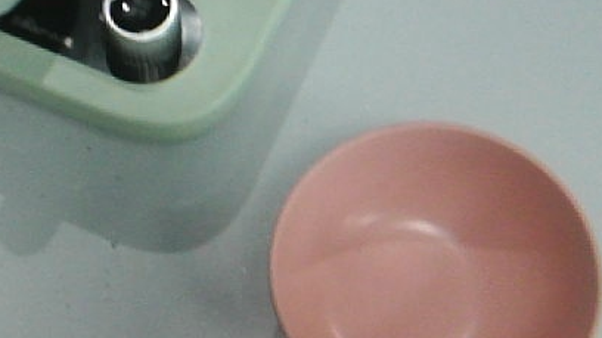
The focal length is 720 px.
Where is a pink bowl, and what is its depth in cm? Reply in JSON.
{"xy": [434, 270], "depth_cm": 34.3}
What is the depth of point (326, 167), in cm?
30.9
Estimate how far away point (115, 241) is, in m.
0.36
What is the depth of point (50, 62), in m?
0.33
